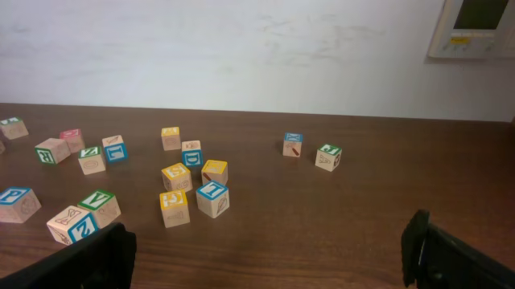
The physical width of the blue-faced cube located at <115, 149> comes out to 3 cm.
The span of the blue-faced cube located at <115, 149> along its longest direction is 4 cm.
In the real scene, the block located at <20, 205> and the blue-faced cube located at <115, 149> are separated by 14 cm, point to point.
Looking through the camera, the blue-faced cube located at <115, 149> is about 43 cm away.
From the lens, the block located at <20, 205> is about 31 cm away.
